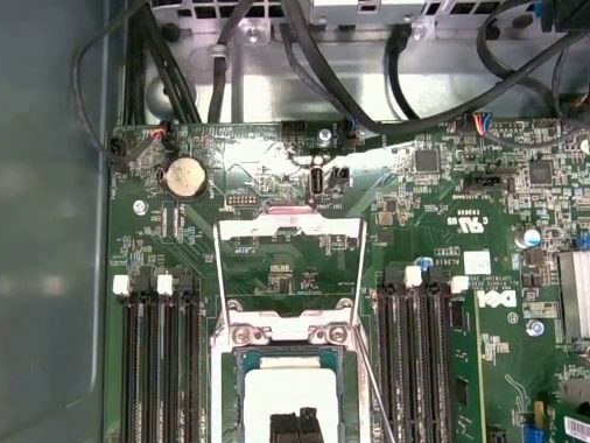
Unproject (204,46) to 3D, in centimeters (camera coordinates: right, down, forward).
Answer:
(-5.2, -10.1, 26.8)

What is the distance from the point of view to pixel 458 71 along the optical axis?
267 millimetres

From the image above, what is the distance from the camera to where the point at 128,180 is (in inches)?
9.25

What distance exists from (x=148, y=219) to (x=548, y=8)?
20.4 cm

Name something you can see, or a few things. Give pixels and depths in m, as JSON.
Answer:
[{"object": "cpu cover", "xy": [248, 229], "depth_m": 0.229}, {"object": "socket", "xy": [377, 394], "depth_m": 0.216}]

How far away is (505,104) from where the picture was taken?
0.264 metres

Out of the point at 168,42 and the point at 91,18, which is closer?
the point at 91,18

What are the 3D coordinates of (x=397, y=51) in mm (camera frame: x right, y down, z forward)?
(55, -92, 260)

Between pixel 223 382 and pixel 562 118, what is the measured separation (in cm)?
21.1

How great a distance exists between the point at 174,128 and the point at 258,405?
14.1 centimetres

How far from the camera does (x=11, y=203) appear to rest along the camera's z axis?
149mm

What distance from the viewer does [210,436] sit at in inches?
8.35

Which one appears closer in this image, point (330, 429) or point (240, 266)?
point (330, 429)

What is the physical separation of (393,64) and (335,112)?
0.131 ft

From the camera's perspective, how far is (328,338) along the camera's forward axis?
0.714 ft

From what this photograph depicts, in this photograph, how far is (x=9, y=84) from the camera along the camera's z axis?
151mm

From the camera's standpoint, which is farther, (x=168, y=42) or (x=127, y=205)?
(x=168, y=42)

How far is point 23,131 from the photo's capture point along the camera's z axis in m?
0.158
